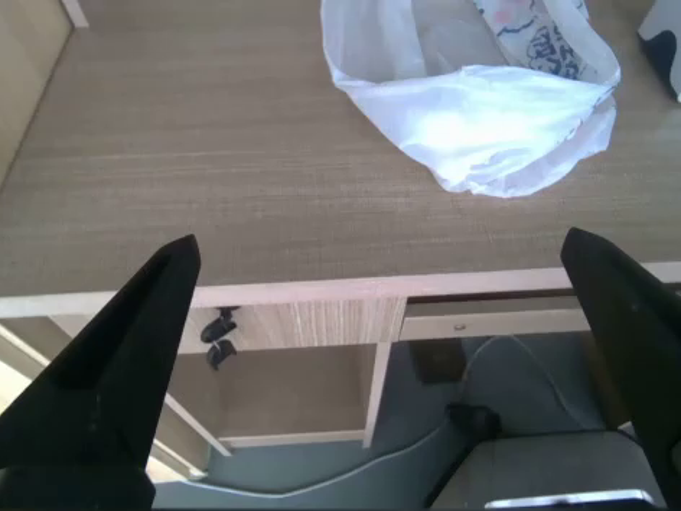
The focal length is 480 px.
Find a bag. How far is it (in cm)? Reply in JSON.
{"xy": [481, 78], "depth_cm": 30.5}
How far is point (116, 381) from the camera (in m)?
0.084
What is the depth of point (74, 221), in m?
0.345
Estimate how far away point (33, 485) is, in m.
0.067
